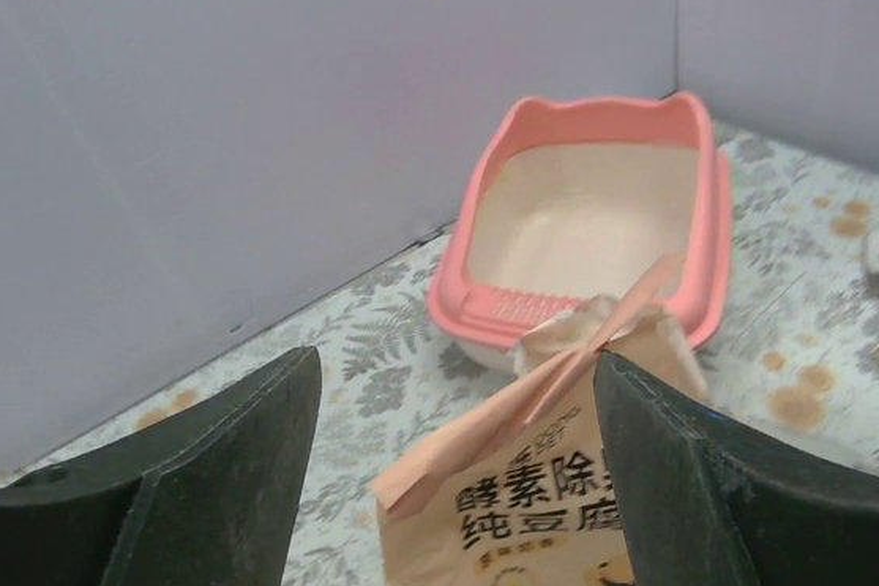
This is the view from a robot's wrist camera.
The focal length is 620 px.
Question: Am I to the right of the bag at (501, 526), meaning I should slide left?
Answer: No

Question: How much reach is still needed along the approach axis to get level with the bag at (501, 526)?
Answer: 3 cm along the approach axis.

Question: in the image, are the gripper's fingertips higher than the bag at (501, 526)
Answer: Yes.

